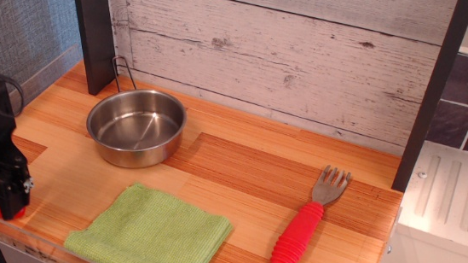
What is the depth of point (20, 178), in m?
0.403
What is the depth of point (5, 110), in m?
0.410
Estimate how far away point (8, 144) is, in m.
0.406
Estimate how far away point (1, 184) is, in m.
0.398
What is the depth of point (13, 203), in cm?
43.0
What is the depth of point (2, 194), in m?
0.407
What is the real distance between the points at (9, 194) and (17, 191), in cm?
0.8
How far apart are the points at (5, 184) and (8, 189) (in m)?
0.008
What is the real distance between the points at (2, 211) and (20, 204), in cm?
1.8
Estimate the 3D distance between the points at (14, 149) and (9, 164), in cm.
1.7
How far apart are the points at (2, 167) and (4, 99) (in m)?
0.053
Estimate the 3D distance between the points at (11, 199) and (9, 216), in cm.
2.2
